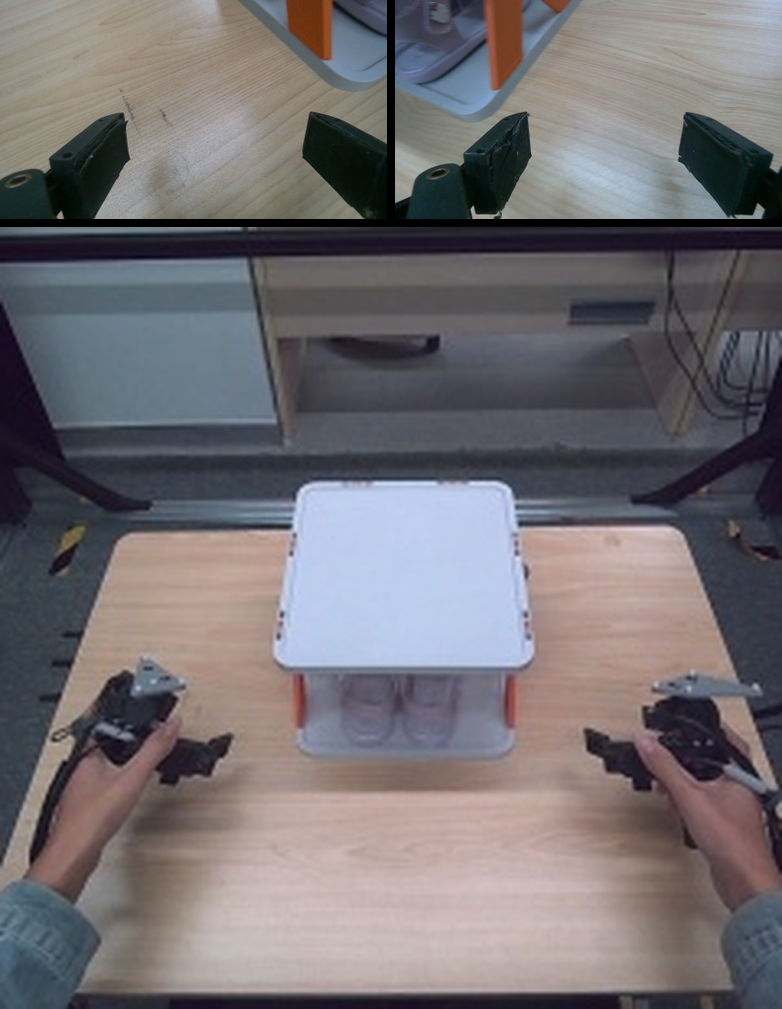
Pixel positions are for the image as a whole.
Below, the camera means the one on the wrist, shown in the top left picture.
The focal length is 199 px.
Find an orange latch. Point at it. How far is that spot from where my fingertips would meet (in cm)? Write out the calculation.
Where the fingertips would meet: pixel (210, 122), depth ≈ 11.4 cm
Orange latch: pixel (312, 25), depth ≈ 13.7 cm
Ahead = object depth − fingertip depth = 13.7 − 11.4 = 2.3 cm
Right of the fingertips ≈ 7.3 cm
Down from the fingertips ≈ -6.6 cm
Total distance = √(ahead² + right² + down²) = √(2.3² + 7.3² + (-6.6)²) = 10.1 cm
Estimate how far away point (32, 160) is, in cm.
13.6
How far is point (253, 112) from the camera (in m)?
0.14
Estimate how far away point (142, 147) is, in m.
0.14
